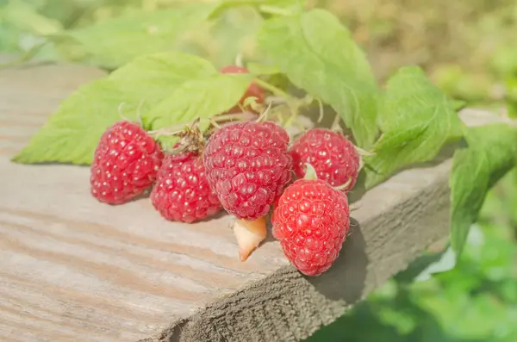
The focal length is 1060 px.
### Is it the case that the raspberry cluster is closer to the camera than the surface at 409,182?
yes

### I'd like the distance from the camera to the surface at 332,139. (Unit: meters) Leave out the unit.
0.268

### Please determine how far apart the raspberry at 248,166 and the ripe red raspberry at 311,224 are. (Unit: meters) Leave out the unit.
0.021

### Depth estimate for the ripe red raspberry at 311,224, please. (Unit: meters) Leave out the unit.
0.241

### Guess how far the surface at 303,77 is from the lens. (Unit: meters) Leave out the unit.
0.283

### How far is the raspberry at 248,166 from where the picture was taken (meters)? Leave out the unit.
0.248

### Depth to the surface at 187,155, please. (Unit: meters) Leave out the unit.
0.267

